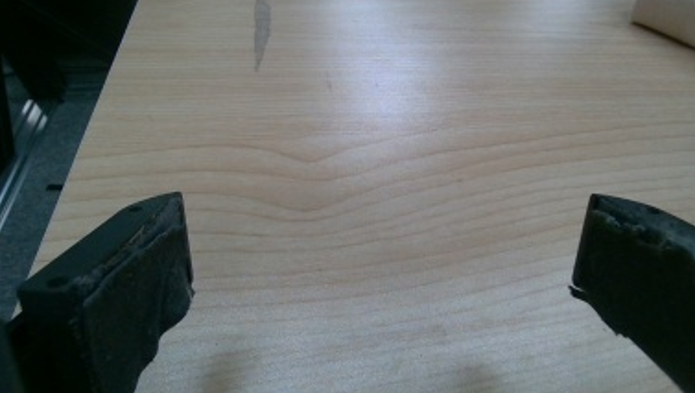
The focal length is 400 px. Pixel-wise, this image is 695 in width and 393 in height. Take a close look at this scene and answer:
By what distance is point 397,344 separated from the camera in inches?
4.56

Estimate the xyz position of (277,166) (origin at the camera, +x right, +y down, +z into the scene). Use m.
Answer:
(-0.028, -0.012, 0.158)

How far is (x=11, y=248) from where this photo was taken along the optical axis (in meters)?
0.907

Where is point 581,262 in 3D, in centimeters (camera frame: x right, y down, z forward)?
(5.1, 1.4, 8.7)

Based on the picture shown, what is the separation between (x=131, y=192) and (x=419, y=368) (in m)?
0.116

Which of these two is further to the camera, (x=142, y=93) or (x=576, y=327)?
(x=142, y=93)

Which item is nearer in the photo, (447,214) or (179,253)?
(179,253)

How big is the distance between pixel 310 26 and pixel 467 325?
18.5 cm

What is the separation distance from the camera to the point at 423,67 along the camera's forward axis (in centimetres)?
21.1

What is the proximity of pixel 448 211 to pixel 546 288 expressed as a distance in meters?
0.041

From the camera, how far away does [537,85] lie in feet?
0.676

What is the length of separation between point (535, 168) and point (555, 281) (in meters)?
0.053

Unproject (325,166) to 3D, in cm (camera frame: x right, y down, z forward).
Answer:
(-0.9, -1.2, 16.0)

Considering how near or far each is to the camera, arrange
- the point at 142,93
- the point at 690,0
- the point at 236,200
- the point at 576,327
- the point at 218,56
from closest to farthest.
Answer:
the point at 576,327, the point at 236,200, the point at 142,93, the point at 218,56, the point at 690,0

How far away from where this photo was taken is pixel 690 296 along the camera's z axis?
6.6cm

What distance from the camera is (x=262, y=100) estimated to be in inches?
7.26

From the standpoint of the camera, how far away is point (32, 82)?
116.3cm

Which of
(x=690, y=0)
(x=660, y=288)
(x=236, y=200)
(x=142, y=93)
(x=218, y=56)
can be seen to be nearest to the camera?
(x=660, y=288)

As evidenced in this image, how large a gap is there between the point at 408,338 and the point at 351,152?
0.259 feet

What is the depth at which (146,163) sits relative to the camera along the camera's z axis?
6.11 inches

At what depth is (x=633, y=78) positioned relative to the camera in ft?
0.710

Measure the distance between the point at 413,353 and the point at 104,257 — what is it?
0.279ft

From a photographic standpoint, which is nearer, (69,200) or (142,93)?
(69,200)
